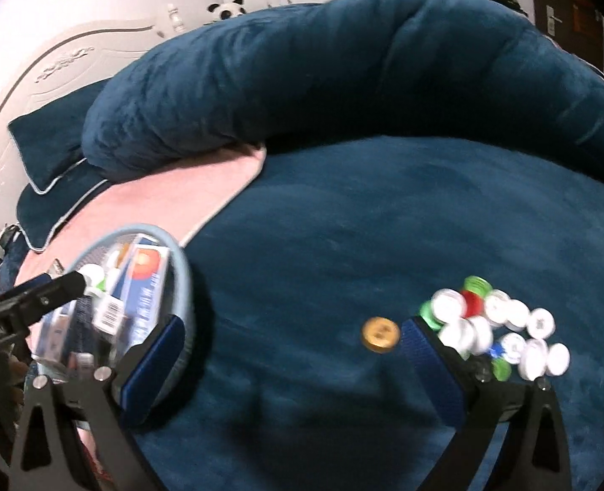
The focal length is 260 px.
The distance from the camera to point column 375, row 400 is 18.0 centimeters.
As for point column 310, row 359 and point column 302, row 66, the farther away is point column 302, row 66.
The image puts point column 154, row 56 at a depth of 47.6 centimeters.
Seen from the camera, of point column 236, row 206 and point column 145, row 178 the further one is point column 145, row 178.
Judging by eye, point column 345, row 391 is 19.2 centimeters from the camera.
